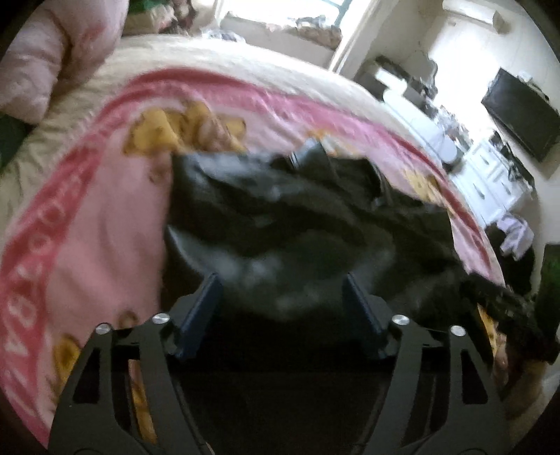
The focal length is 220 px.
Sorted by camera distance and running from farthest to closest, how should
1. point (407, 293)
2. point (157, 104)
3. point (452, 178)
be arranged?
1. point (452, 178)
2. point (157, 104)
3. point (407, 293)

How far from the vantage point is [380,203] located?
29.2 cm

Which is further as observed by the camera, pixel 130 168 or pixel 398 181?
pixel 398 181

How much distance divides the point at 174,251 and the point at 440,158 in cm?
181.3

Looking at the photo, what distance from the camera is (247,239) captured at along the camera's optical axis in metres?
0.161

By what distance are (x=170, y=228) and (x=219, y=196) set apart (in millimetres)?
48

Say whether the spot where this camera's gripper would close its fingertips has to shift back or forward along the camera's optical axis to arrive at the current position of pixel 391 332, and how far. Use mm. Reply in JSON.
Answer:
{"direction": "back", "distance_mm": 67}

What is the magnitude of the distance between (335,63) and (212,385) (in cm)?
283.9

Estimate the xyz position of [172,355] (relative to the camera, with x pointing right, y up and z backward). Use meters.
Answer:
(-0.035, -0.043, -0.054)

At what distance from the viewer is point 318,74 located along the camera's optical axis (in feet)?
3.241

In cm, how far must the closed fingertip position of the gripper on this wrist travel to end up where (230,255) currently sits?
4.1

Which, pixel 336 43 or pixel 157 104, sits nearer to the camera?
pixel 157 104

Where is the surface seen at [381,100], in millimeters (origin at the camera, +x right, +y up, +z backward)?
(1145, 1387, -1955)

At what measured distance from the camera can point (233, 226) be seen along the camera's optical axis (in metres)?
0.163

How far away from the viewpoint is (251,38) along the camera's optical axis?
69.27 inches

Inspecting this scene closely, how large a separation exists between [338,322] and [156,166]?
254mm

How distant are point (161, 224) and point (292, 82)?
730 millimetres

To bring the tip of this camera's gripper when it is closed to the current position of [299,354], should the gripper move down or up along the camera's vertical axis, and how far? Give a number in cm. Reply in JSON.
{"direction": "down", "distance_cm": 5.4}

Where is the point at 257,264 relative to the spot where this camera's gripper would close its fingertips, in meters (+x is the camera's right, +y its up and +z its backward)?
(-0.016, 0.006, -0.020)

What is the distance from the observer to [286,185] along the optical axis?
8.12 inches

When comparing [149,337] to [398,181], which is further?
[398,181]

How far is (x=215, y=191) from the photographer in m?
0.176

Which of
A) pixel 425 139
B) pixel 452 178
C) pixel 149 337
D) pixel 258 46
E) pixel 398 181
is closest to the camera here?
pixel 149 337

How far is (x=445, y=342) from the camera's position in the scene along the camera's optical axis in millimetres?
51

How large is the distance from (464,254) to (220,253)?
52.5cm

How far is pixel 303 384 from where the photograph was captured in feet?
0.406

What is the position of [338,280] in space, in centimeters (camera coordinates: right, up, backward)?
(4.7, -4.7, -16.8)
